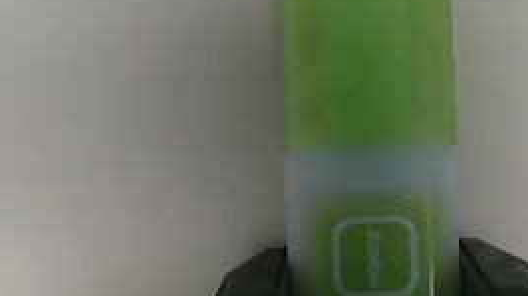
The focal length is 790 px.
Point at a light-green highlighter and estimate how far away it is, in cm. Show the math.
Pixel: (366, 22)
Edges: (289, 252), (456, 248)
Span in the image = √((456 - 289)² + (252 - 248)²) = 167 px
Real span ≈ 2.3 cm
Depth = focal length × real span / span in the image = 790 × 2.3 / 167 = 10.9 cm
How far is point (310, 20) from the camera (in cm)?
11.0
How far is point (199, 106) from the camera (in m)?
0.13
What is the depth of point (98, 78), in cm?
13.1
